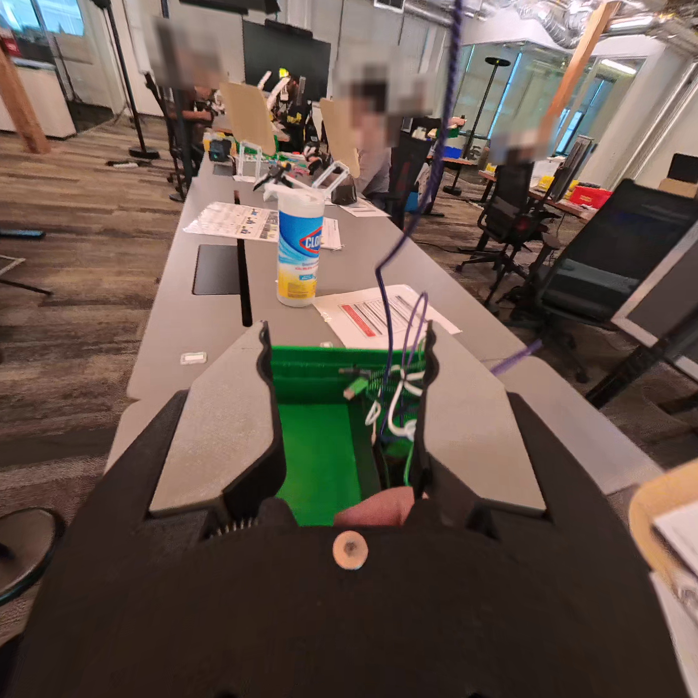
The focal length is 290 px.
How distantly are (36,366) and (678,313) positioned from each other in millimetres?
2142

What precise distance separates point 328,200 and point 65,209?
2.697 meters

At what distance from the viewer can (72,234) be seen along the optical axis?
220.8 centimetres

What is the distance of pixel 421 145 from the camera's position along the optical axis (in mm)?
1875

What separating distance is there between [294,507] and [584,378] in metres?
2.159

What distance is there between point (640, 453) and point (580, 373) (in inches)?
66.08

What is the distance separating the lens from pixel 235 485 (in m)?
0.064

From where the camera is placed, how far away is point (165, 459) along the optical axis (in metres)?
0.069

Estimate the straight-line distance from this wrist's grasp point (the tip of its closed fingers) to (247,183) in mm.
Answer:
1431

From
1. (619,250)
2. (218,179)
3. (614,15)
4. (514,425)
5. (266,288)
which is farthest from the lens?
(614,15)

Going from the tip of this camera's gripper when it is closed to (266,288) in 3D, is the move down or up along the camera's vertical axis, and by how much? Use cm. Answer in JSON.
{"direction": "up", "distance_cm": 12.5}

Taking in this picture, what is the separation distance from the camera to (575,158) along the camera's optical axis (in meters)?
1.666

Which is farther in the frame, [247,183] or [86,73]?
[86,73]

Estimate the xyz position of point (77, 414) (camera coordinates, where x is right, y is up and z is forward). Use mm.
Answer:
(-1074, -262, 1161)

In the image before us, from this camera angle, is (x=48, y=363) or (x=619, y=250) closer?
(x=48, y=363)

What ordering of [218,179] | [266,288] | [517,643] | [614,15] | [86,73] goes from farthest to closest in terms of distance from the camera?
[86,73], [614,15], [218,179], [266,288], [517,643]

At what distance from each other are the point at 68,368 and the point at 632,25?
750.2cm

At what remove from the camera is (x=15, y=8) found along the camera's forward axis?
3.973m

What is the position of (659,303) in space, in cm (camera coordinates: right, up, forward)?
(61.5, 9.1, 58.0)

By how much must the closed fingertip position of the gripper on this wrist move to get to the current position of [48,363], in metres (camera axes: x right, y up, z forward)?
(-1.352, -0.081, 1.164)

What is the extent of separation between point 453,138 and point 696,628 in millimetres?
6194

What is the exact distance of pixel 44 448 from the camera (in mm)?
1044

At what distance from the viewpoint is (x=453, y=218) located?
4.354m

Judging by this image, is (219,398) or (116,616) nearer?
(116,616)

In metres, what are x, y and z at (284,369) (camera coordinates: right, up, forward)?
(-0.086, -0.027, 0.394)

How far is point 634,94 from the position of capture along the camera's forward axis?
477.1 centimetres

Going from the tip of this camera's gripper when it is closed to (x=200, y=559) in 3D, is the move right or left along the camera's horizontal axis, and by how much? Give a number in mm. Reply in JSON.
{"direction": "left", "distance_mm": 24}
